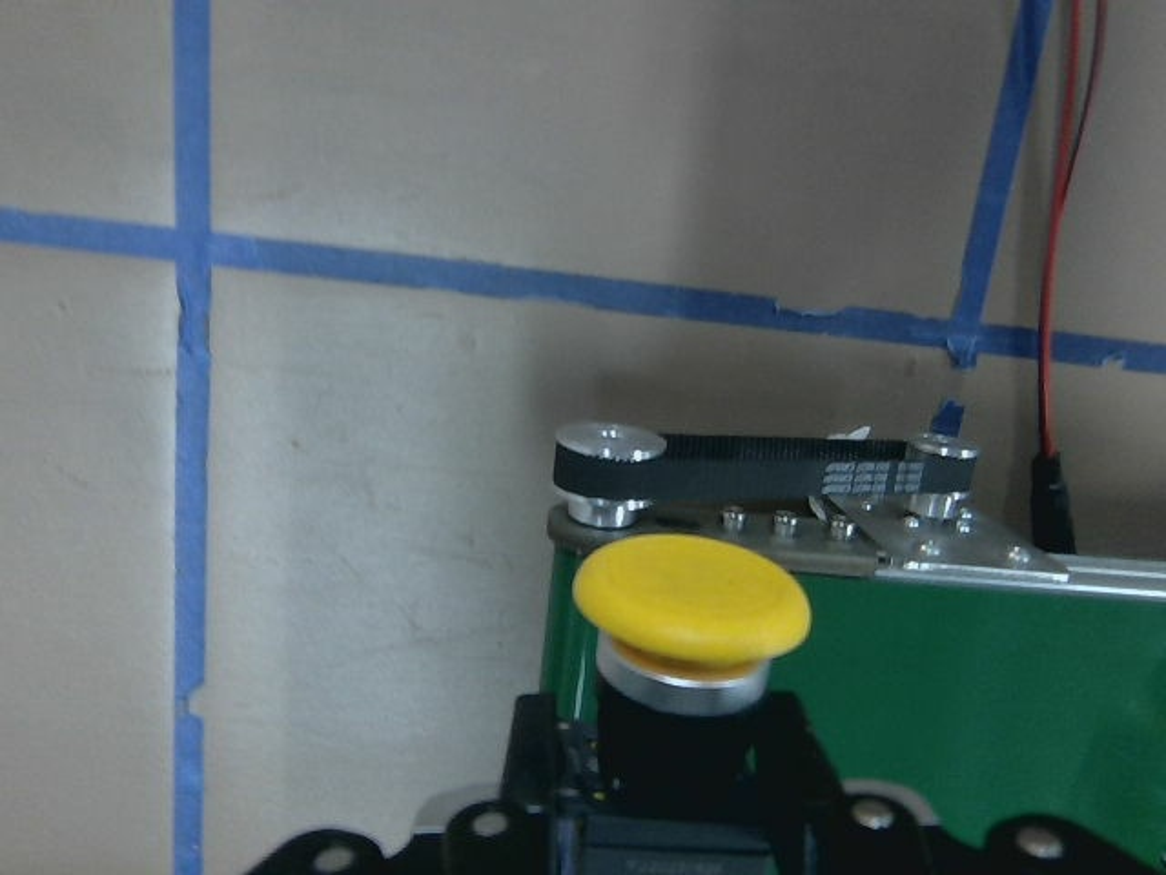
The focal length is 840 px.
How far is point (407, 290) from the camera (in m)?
0.258
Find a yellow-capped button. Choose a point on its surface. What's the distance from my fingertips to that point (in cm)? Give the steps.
Where the fingertips would meet: pixel (653, 743), depth ≈ 16.0 cm
Yellow-capped button: pixel (689, 600), depth ≈ 14.2 cm
Ahead = object depth − fingertip depth = 14.2 − 16.0 = -1.8 cm
Right of the fingertips ≈ 0.5 cm
Down from the fingertips ≈ -3.1 cm
Distance = √(ahead² + right² + down²) = √((-1.8)² + 0.5² + (-3.1)²) = 3.6 cm
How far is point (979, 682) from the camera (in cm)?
22.4
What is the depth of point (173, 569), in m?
0.278
